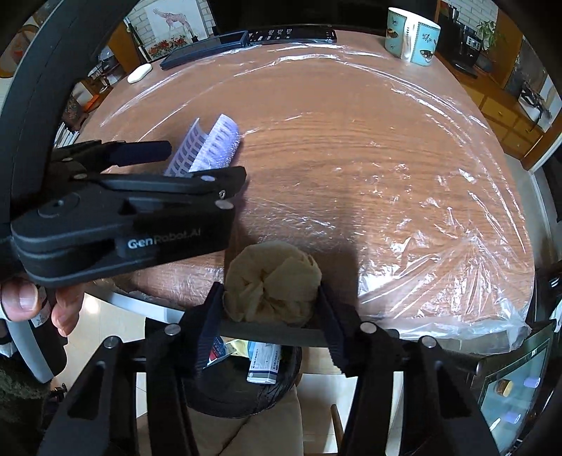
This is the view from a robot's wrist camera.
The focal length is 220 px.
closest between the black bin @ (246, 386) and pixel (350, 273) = Pixel (350, 273)
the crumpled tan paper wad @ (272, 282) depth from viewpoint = 0.108 m
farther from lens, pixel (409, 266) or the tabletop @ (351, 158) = The tabletop @ (351, 158)
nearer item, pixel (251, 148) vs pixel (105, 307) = Pixel (251, 148)
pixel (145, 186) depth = 0.075 m
